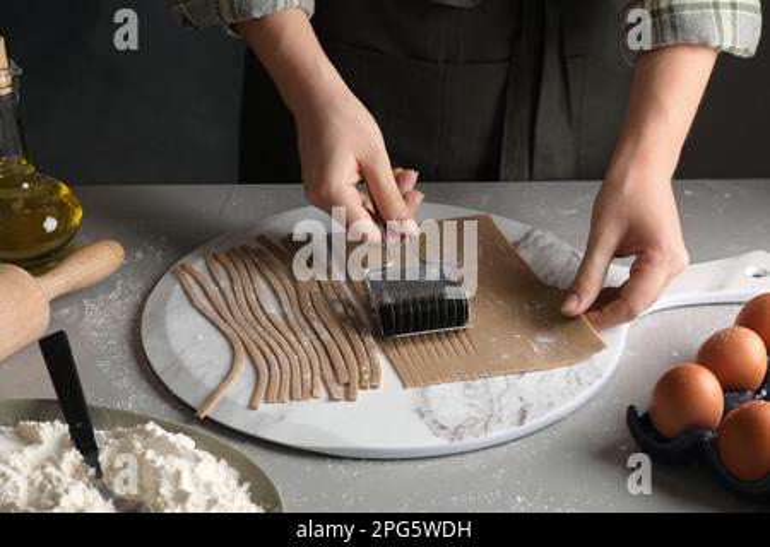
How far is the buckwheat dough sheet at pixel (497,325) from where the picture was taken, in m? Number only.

1.22

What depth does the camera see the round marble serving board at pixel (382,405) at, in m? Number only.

1.14

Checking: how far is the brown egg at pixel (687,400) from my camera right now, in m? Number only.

1.08

